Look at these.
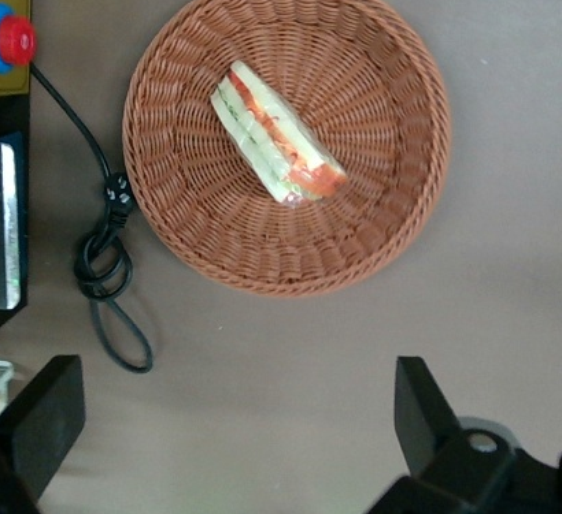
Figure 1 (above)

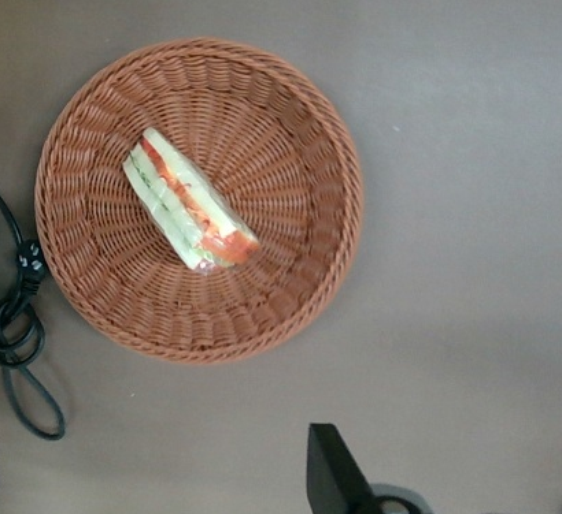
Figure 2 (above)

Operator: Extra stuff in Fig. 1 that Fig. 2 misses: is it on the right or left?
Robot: left
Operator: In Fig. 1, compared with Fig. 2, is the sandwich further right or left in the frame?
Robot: right
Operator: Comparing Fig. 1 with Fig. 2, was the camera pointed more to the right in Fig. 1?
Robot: no
